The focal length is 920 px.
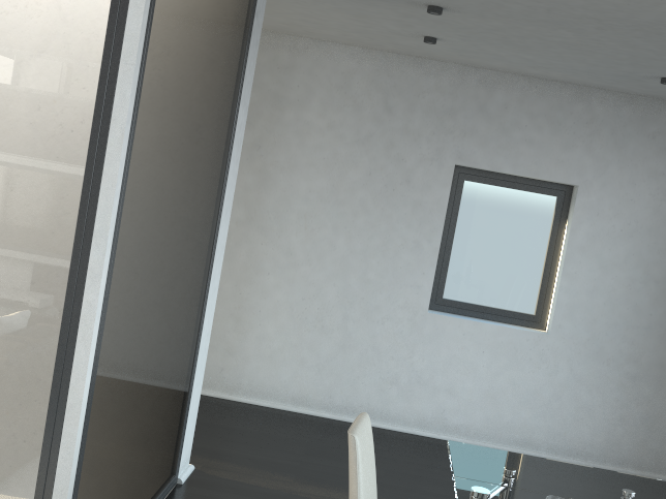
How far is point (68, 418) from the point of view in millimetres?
3037

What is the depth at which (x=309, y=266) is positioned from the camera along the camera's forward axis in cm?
672

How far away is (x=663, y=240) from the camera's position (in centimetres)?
651

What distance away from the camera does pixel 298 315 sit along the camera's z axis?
6.75 metres

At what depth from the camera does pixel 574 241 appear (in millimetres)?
6561

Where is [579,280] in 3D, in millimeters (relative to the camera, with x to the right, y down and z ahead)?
(1785, 225, 6574)

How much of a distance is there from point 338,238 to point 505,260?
126cm

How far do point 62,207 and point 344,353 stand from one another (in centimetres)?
397

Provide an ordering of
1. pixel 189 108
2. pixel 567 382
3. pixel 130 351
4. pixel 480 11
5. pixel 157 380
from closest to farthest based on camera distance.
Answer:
1. pixel 130 351
2. pixel 189 108
3. pixel 157 380
4. pixel 480 11
5. pixel 567 382

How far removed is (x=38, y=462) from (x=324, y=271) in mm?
3808

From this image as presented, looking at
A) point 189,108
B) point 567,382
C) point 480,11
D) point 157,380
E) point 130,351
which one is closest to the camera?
point 130,351

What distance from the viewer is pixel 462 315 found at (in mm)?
6858

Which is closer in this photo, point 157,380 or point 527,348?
point 157,380

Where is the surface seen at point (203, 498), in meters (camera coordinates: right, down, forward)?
(-0.67, 1.28, 4.73)

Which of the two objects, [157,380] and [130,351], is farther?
[157,380]

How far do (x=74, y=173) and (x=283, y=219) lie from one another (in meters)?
3.76

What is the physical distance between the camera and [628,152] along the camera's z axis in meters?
6.49

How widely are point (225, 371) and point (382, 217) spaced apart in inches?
64.0

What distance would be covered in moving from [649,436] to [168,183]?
4498 millimetres

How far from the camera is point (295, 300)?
6.75m

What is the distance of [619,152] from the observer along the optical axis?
6500 millimetres

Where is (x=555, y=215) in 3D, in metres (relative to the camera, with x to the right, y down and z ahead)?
(1.66, -0.25, 6.76)
